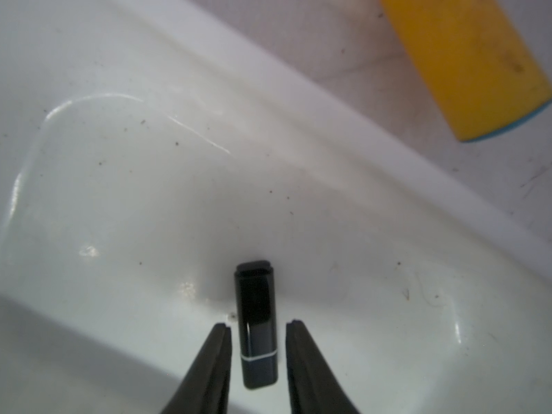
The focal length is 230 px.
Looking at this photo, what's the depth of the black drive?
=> 0.101 metres
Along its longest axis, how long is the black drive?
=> 0.057 metres
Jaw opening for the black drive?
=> 0.017 metres
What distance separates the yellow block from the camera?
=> 0.074 metres
